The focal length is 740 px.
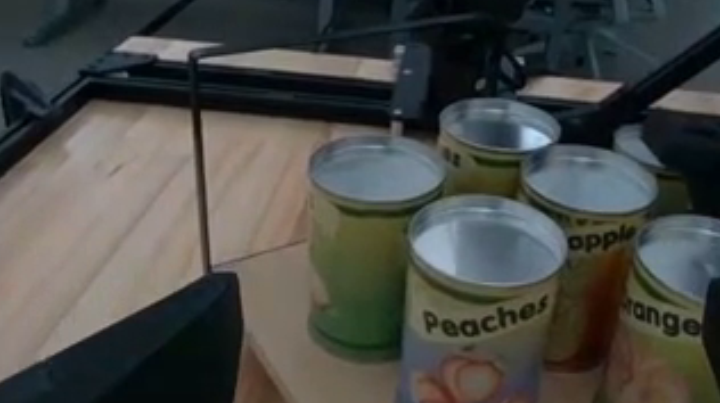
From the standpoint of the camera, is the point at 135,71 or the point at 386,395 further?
the point at 135,71

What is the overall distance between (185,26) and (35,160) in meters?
2.948

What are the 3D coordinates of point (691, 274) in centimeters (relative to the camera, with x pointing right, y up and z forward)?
(13.7, -3.0, 29.5)

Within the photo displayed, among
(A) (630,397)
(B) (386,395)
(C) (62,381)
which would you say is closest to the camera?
(C) (62,381)

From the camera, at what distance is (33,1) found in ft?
12.685

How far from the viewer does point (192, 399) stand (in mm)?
90

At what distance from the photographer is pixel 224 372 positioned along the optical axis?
0.328 ft

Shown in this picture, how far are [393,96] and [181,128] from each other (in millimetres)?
206

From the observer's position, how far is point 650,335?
306 mm

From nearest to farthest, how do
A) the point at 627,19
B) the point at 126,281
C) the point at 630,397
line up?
the point at 630,397
the point at 126,281
the point at 627,19

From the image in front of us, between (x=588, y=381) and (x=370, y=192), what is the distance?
154mm

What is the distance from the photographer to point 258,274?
0.453 meters

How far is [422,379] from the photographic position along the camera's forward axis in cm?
32.7

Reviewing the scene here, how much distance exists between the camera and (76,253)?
0.525 meters

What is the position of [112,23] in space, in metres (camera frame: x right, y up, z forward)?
(-1.176, 0.854, 3.629)

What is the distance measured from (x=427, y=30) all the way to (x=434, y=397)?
418 millimetres

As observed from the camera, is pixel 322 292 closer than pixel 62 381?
No

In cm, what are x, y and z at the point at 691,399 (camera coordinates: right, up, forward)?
(14.4, -8.6, 30.9)

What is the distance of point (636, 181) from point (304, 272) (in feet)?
0.673

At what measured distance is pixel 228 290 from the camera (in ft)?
0.341

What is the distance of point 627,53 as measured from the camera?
305.8 centimetres

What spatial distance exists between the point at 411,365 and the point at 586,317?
96 mm

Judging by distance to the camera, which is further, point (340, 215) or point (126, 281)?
point (126, 281)
